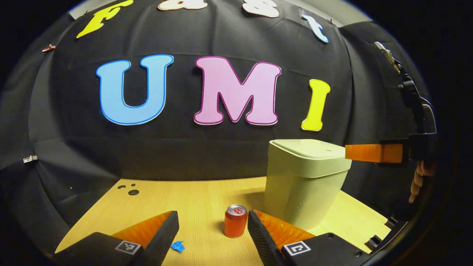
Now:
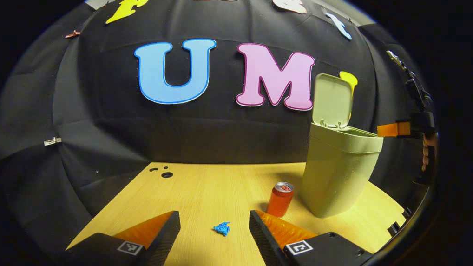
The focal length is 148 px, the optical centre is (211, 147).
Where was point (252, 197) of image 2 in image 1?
[212, 216]
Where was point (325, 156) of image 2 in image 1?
[282, 178]
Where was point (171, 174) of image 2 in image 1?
[137, 192]
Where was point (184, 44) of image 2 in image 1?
[142, 61]
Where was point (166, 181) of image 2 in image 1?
[132, 198]
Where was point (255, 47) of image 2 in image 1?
[214, 60]
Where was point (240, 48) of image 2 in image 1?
[198, 62]
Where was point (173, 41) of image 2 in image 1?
[132, 58]
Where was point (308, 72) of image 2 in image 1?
[273, 84]
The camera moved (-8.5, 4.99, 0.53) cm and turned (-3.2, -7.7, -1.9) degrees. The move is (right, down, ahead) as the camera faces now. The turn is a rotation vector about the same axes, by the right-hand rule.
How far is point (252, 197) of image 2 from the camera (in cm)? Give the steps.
Match in image 1: (212, 216)
Lens distortion: too large to triangulate
Depth by eye ≈ 48.0 cm
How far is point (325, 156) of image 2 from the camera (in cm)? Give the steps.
Match in image 1: (282, 178)
Lens distortion: too large to triangulate
Depth by eye ≈ 31.8 cm
